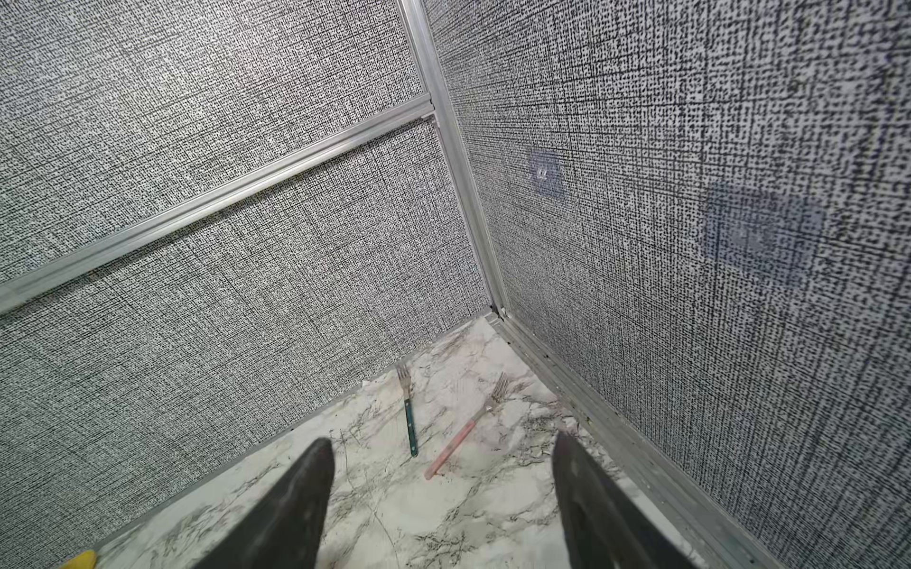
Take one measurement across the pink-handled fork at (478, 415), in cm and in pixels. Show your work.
Real size: about 21.3 cm
Edge pixels: (430, 478), (506, 380)
Apparent size = sqrt((506 - 430)^2 + (478 - 380)^2) = 124 px
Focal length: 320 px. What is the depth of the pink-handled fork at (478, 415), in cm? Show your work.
Distance = focal length * real size / apparent size = 320 * 21.3 / 124 = 55.0 cm
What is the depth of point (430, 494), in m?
0.509
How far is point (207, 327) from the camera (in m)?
0.630
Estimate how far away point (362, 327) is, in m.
0.755
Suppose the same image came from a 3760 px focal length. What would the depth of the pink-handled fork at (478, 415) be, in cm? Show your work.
Distance = focal length * real size / apparent size = 3760 * 21.3 / 124 = 645.9 cm
